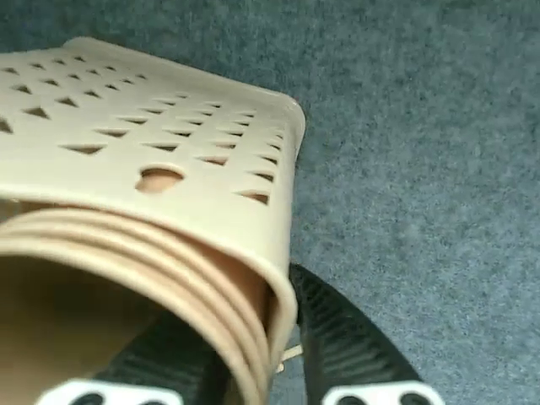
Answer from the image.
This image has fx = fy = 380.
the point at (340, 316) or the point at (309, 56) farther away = point at (309, 56)
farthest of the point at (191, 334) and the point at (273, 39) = point at (273, 39)
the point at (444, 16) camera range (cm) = 24
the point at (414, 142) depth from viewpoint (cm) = 25
